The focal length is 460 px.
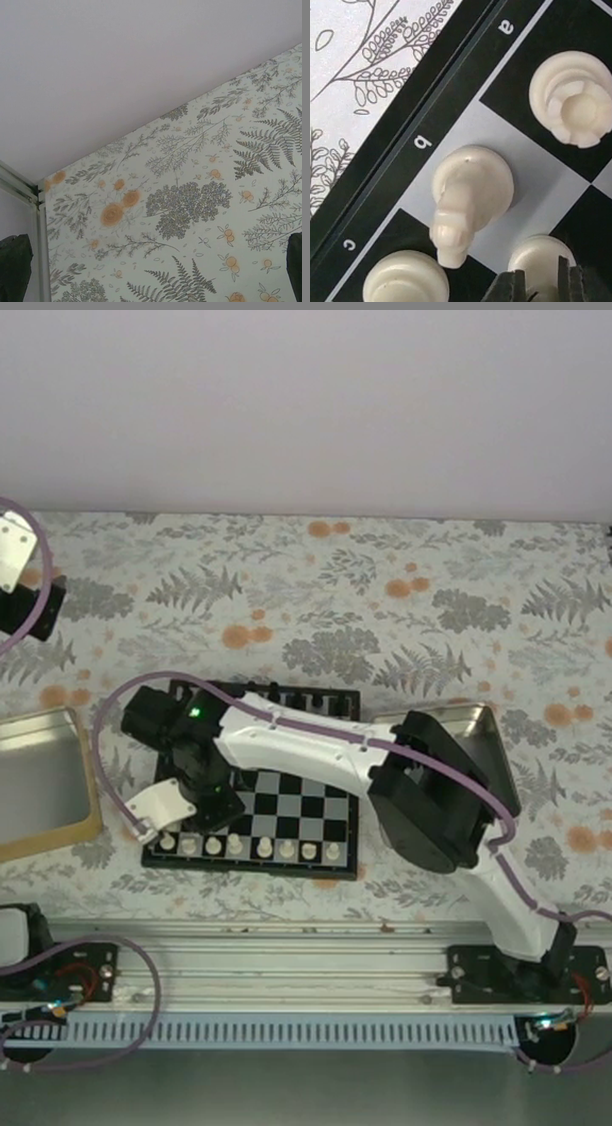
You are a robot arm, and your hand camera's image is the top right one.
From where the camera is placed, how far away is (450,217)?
0.07 metres

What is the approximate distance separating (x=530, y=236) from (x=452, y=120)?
1.28 inches

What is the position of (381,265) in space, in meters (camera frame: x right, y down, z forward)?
(-0.017, 0.026, 0.109)

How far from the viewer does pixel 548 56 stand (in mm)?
95

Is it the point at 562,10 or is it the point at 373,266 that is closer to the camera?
the point at 562,10

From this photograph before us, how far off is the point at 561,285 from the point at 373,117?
0.217ft

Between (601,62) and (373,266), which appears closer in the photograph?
(601,62)

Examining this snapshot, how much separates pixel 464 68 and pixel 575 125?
0.116 ft

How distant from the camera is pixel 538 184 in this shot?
103mm

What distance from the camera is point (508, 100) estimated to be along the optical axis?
99 millimetres

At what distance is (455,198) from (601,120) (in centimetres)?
2.7

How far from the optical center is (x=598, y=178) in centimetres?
10.0

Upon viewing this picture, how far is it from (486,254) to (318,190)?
2.04 inches

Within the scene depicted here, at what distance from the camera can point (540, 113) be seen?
9.1 centimetres

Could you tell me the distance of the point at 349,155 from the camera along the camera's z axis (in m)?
0.13

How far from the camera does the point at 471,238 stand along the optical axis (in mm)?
79

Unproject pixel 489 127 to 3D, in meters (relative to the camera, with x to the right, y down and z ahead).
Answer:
(0.007, -0.005, 0.102)

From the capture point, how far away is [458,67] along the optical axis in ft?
0.33

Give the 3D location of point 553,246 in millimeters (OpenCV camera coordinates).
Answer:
(21, 22, 104)
